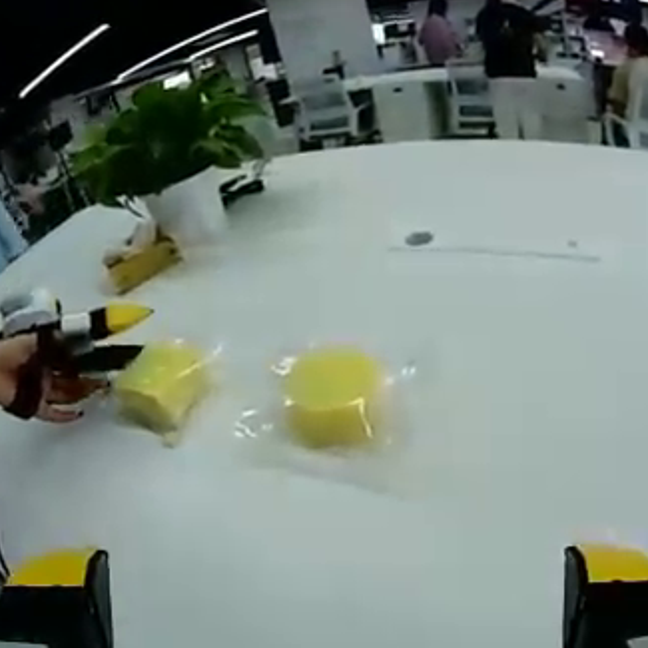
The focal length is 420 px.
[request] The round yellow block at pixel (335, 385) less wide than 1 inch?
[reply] nope
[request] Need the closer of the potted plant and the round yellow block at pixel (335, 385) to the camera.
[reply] the round yellow block
